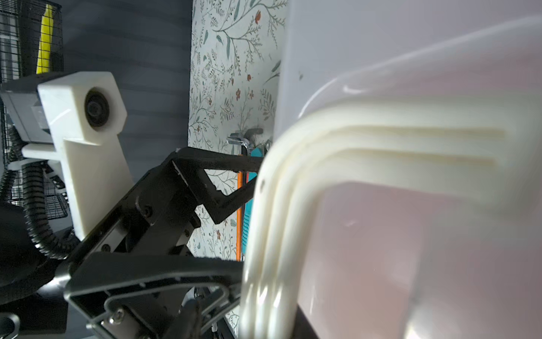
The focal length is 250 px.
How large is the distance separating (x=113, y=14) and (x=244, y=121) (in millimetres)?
454

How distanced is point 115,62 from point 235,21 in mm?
354

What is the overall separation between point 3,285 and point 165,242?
0.10m

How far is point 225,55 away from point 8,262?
0.40 m

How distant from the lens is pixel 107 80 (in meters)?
0.13

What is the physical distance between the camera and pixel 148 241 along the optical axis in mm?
156

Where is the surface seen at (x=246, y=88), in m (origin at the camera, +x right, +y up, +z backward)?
(-0.039, 0.114, -0.376)

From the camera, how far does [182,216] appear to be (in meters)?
0.19

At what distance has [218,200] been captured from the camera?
0.20 m

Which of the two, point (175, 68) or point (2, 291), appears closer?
point (2, 291)

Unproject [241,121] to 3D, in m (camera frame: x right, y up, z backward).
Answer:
(-0.049, 0.070, -0.393)

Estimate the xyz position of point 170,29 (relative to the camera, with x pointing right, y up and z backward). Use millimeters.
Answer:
(-262, 339, -621)

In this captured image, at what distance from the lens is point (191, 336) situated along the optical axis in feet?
0.24

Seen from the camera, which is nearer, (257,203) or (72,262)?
(257,203)

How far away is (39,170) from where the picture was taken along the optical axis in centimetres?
13.3

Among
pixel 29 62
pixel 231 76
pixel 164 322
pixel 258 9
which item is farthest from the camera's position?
pixel 29 62

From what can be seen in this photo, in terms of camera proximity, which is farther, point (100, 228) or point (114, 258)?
point (100, 228)

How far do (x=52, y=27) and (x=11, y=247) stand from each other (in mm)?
424

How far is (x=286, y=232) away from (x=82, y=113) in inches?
4.52

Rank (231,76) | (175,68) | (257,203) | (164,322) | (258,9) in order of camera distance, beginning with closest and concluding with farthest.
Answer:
(257,203) → (164,322) → (258,9) → (231,76) → (175,68)

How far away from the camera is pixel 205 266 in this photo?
4.07 inches

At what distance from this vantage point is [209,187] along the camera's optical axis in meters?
0.20

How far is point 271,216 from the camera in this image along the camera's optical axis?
0.07m
